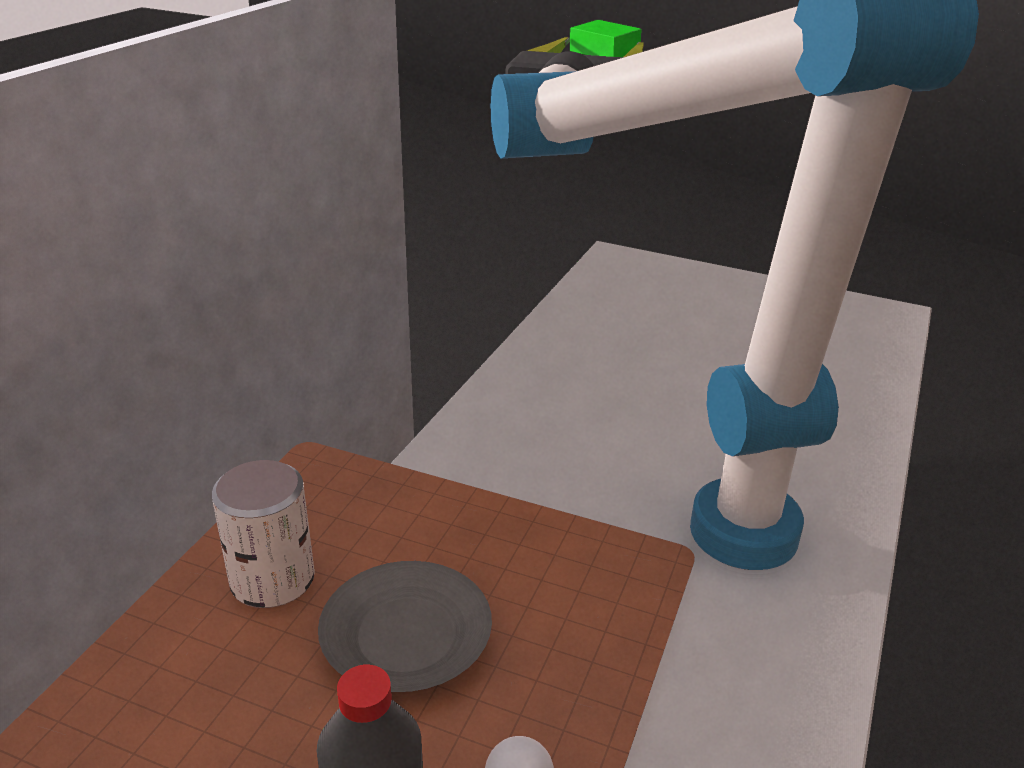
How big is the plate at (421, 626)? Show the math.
Physical size ≈ 14.2 cm
Opposite edges: (318, 626), (491, 626)
Size in pixels = 491 - 318 = 173 px
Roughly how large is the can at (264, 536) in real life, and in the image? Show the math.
Physical size ≈ 12.6 cm
Opposite edges: (252, 461), (276, 606)
Size in pixels = √((276 - 252)² + (606 - 461)²) = 147 px
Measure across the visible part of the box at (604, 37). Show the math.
Physical size ≈ 8.5 cm
Opposite edges: (570, 36), (640, 40)
Size in pixels = √((640 - 570)² + (40 - 36)²) = 70 px
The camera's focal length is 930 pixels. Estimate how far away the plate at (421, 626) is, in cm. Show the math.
Distance from the camera = focal length × physical size / size in pixels = 930 × 14.2 / 173 = 76.3 cm
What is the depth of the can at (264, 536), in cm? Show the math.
Distance from the camera = focal length × physical size / size in pixels = 930 × 12.6 / 147 = 79.7 cm
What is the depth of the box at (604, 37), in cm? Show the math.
Distance from the camera = focal length × physical size / size in pixels = 930 × 8.5 / 70 = 112.9 cm
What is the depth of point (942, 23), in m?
0.58
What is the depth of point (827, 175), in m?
0.65
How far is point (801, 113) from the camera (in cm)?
333.7
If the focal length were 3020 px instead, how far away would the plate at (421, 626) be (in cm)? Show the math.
Distance from the camera = focal length × physical size / size in pixels = 3020 × 14.2 / 173 = 247.9 cm
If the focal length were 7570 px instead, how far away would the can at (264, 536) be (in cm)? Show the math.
Distance from the camera = focal length × physical size / size in pixels = 7570 × 12.6 / 147 = 648.9 cm
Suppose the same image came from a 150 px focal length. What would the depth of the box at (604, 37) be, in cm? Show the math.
Distance from the camera = focal length × physical size / size in pixels = 150 × 8.5 / 70 = 18.2 cm
